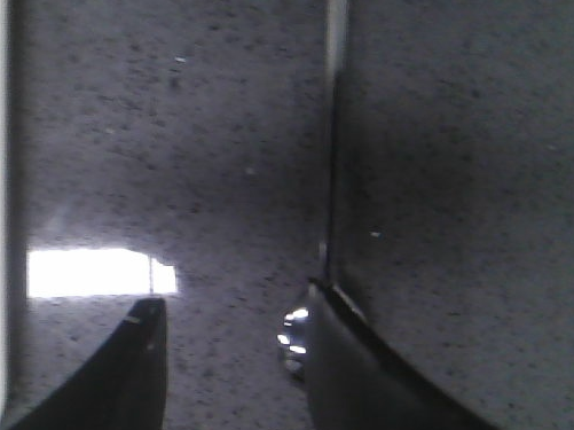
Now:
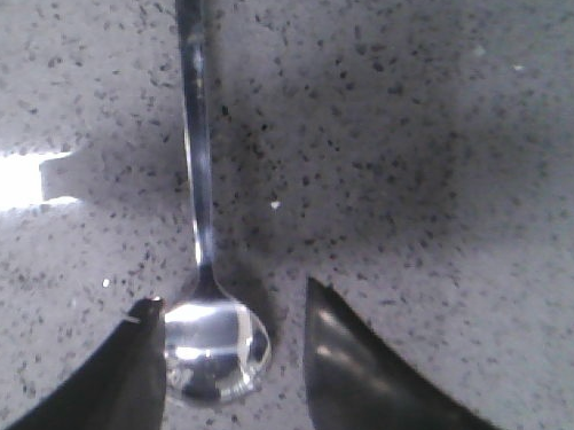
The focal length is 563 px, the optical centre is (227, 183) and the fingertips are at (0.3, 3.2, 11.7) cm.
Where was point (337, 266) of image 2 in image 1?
[418, 283]
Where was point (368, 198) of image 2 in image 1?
[443, 233]
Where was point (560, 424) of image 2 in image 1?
out of view
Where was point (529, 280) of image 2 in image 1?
[560, 302]
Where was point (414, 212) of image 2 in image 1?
[476, 245]
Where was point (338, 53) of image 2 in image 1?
[426, 133]
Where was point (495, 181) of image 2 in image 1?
[534, 225]
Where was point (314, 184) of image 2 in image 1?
[404, 220]
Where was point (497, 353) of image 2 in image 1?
[536, 360]
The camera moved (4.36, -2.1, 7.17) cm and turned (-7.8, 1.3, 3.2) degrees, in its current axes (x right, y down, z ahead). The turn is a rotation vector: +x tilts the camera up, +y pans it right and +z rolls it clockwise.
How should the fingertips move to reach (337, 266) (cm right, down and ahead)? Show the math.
Same point in image 1: (418, 283)
Lens distortion: small
With the camera's turn undone = (418, 283) rotated by (7.8, -1.3, -3.2) degrees = (404, 195)
Parallax in y = 195 - 266 = -71 px
Pixels from centre = 195 - 183 = 12 px
Depth = (focal length * move down - pixels from centre * move ahead) / parallax = (563 * (-2.1) - 12 * 7.17) / (-71) = (-1182.3 - 86.04) / (-71) = -1268.34 / (-71) = 17.9 cm
Right of the camera = (x - centre x) * depth / focal length = (337 - 227) * 17.9 / 563 = 3.5 cm
Down from the camera = (y - centre y) * depth / focal length = (266 - 183) * 17.9 / 563 = 2.6 cm
Offset = (right, down, depth) - fingertips = (3.5, 2.6, 17.9) - (0.3, 3.2, 11.7) = (3.2, -0.6, 6.2) cm
Between the fingers? no
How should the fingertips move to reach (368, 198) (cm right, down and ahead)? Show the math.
Same point in image 1: (443, 233)
Lens distortion: small
With the camera's turn undone = (443, 233) rotated by (7.8, -1.3, -3.2) degrees = (428, 144)
Parallax in x = 428 - 368 = 60 px
Pixels from centre = 428 - 227 = 201 px
Depth = (focal length * move right - pixels from centre * move ahead) / parallax = (563 * 4.36 - 201 * 7.17) / 60 = (2454.68 - 1441.17) / 60 = 1013.51 / 60 = 16.9 cm
Right of the camera = (x - centre x) * depth / focal length = (368 - 227) * 16.9 / 563 = 4.2 cm
Down from the camera = (y - centre y) * depth / focal length = (198 - 183) * 16.9 / 563 = 0.5 cm
Offset = (right, down, depth) - fingertips = (4.2, 0.5, 16.9) - (0.3, 3.2, 11.7) = (3.9, -2.7, 5.2) cm
Between the fingers? no
